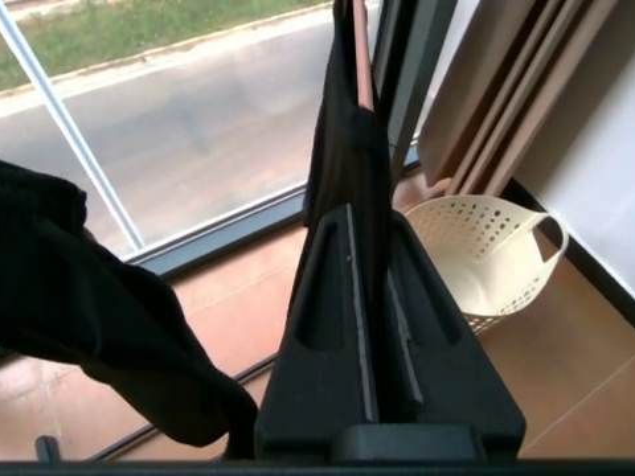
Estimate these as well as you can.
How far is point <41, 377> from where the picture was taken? 1.25 metres
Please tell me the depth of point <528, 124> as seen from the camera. 1.24 metres
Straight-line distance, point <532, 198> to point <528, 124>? 0.41 metres
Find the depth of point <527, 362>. 1.34 metres
